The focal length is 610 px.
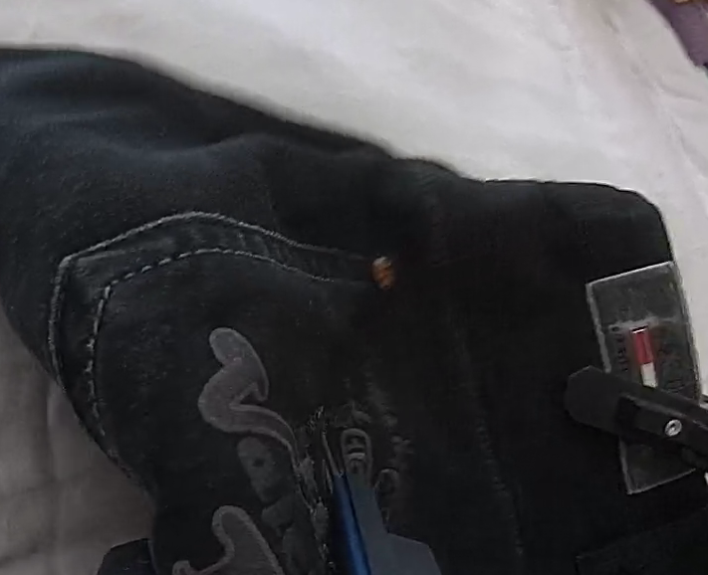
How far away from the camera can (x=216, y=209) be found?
0.409 ft

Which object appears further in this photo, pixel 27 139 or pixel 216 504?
pixel 27 139

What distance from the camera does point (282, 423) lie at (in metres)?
0.105

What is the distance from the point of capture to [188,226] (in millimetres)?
116

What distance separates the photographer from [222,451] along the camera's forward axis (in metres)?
0.094

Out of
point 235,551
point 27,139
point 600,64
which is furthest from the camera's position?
point 600,64

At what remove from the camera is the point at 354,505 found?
0.106 m

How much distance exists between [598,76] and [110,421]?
0.882m

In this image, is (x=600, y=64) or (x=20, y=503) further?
(x=600, y=64)

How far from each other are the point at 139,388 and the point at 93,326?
0.048ft

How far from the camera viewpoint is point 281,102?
272 millimetres

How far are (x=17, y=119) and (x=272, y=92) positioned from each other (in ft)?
0.511

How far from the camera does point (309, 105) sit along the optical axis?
11.19 inches

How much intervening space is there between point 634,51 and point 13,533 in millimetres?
1269

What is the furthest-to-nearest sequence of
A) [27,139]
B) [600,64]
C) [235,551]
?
1. [600,64]
2. [27,139]
3. [235,551]

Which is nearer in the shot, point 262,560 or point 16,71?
point 262,560

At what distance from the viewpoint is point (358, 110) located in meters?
0.312

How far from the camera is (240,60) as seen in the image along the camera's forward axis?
0.266 metres

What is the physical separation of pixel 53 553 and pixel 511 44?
0.581 metres

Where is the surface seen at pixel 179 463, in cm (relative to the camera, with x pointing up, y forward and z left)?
(-2.8, 9.1, 2.7)

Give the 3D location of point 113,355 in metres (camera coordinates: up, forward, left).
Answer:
(-0.011, 0.097, 0.040)

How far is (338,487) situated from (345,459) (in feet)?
0.061

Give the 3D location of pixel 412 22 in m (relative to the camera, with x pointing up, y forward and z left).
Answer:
(0.195, 0.421, -0.047)
